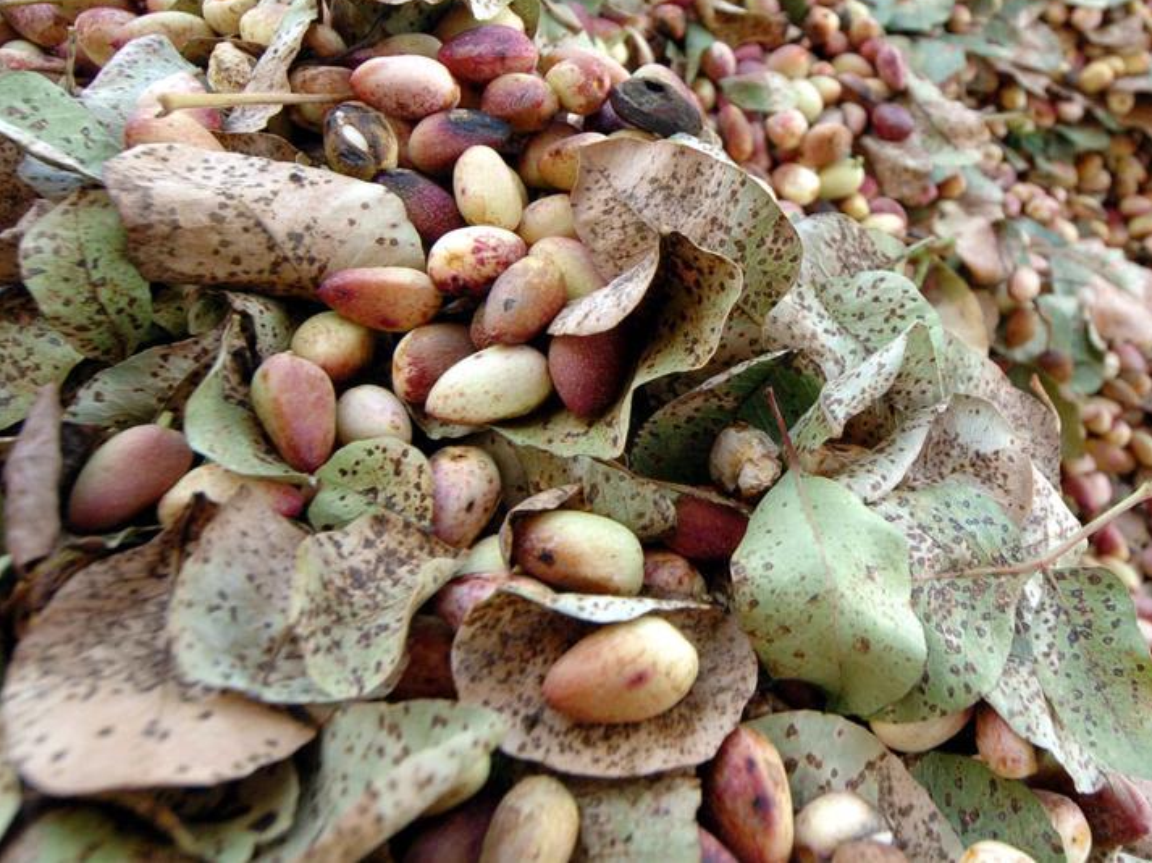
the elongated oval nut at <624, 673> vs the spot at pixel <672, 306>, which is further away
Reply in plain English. The spot at pixel <672, 306> sits farther back.
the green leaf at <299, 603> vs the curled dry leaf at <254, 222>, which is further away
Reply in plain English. The curled dry leaf sits farther back.
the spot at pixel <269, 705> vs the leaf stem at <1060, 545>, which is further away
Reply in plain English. The leaf stem at <1060, 545> sits farther back.
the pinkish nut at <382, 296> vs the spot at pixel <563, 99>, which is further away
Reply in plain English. The spot at pixel <563, 99> sits farther back.
